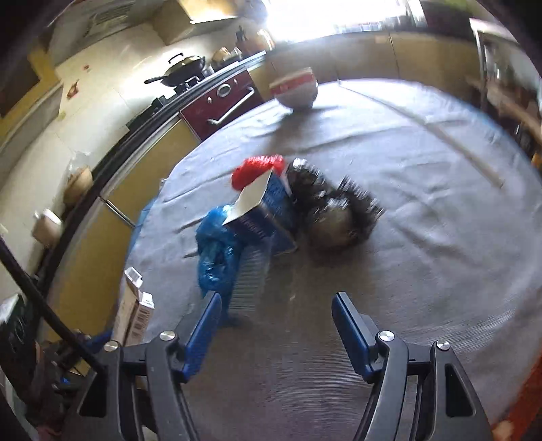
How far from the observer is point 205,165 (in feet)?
1.577

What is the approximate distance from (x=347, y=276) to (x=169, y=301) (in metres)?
0.243

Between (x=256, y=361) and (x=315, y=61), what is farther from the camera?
(x=315, y=61)

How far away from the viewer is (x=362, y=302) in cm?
17.0

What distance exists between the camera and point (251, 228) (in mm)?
200

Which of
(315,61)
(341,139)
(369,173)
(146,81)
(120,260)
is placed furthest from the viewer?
(315,61)

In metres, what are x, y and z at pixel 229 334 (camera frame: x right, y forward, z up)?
(-0.049, 0.204, -0.103)

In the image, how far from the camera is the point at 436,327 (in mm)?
126

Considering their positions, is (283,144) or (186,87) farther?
(186,87)

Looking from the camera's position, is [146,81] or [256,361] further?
[146,81]

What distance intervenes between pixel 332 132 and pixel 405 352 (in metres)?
0.377

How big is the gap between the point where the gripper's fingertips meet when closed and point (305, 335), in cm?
7.4

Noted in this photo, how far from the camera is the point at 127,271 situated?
0.541 ft

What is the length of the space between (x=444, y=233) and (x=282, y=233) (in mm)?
176

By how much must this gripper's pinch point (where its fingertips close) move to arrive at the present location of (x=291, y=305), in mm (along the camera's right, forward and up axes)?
(15, 68, -29)

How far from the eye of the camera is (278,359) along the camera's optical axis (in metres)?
0.170

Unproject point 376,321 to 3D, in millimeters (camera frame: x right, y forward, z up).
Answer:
(88, 155, -71)

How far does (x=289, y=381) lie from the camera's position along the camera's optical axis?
0.505 ft

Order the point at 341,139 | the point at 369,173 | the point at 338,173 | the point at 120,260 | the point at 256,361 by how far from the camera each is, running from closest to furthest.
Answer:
the point at 256,361, the point at 369,173, the point at 338,173, the point at 341,139, the point at 120,260

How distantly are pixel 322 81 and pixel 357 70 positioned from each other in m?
0.266

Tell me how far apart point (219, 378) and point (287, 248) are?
0.525 feet

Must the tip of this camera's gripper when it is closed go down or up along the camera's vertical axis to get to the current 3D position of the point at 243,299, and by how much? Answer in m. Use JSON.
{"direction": "down", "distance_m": 0.022}

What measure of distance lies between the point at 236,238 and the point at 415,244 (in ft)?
0.603

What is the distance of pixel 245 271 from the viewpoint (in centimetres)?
20.0

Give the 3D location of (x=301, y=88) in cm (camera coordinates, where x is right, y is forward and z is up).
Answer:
(6.2, 38.4, 34.4)

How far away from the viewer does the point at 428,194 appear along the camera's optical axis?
7.72 inches

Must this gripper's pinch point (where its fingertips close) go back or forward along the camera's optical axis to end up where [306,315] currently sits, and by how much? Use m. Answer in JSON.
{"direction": "forward", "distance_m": 0.056}
